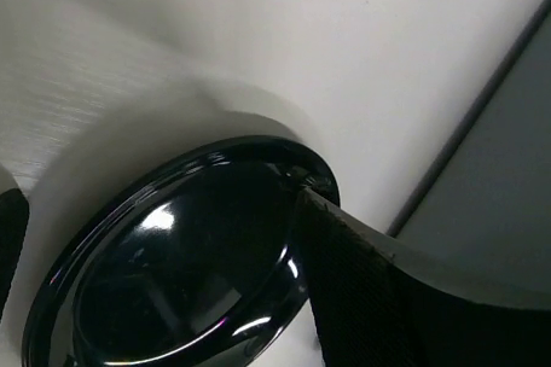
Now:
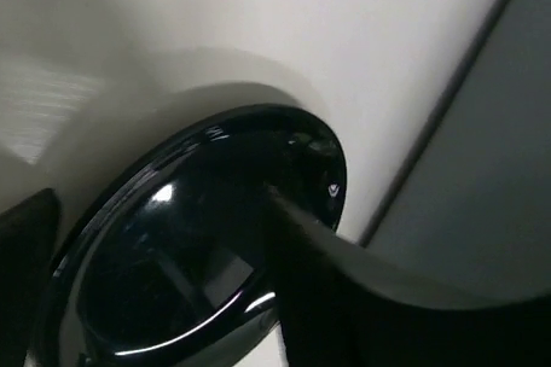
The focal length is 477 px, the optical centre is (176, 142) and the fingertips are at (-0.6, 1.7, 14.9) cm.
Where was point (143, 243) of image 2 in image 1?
[139, 257]
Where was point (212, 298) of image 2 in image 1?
[195, 324]
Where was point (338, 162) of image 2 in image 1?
[333, 196]
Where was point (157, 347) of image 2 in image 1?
[143, 361]
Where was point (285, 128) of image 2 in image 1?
[284, 161]
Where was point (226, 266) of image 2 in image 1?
[215, 290]
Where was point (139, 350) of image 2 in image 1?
[125, 363]
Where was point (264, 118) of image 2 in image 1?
[265, 149]
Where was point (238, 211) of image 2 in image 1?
[236, 235]
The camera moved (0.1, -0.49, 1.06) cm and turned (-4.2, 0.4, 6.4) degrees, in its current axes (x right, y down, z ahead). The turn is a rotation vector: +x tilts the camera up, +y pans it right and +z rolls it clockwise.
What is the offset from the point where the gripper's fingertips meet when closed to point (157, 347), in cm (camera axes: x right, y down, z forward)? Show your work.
Same point in image 1: (143, 361)
Lens distortion: small
Without the rotation = (143, 361) rotated by (4.2, -0.4, -6.4) degrees = (163, 322)
Shift in y = 322 - 347 = -25 px
Pixels from centre = 322 - 142 = 180 px
Depth = (focal length * move down - pixels from centre * move ahead) / shift = (477 * (-0.49) - 180 * 1.06) / (-25) = (-233.73 - 190.8) / (-25) = -424.53 / (-25) = 17.0 cm
Right of the camera = (x - centre x) * depth / focal length = (157 - 176) * 17.0 / 477 = -0.7 cm
Down from the camera = (y - centre y) * depth / focal length = (347 - 142) * 17.0 / 477 = 7.3 cm
Offset = (right, down, depth) - fingertips = (-0.7, 7.3, 17.0) - (-0.6, 1.7, 14.9) = (-0.1, 5.6, 2.1) cm
Would closing now pinch that exact spot? no
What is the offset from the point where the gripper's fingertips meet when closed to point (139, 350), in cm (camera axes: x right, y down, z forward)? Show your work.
Same point in image 1: (125, 363)
Lens distortion: small
Without the rotation = (125, 363) rotated by (4.2, -0.4, -6.4) degrees = (146, 326)
Shift in y = 326 - 350 = -24 px
Pixels from centre = 326 - 142 = 184 px
Depth = (focal length * move down - pixels from centre * move ahead) / shift = (477 * (-0.49) - 184 * 1.06) / (-24) = (-233.73 - 195.04) / (-24) = -428.77 / (-24) = 17.9 cm
Right of the camera = (x - centre x) * depth / focal length = (139 - 176) * 17.9 / 477 = -1.4 cm
Down from the camera = (y - centre y) * depth / focal length = (350 - 142) * 17.9 / 477 = 7.8 cm
Offset = (right, down, depth) - fingertips = (-1.4, 7.8, 17.9) - (-0.6, 1.7, 14.9) = (-0.8, 6.1, 3.0) cm
Would closing now pinch that exact spot? no
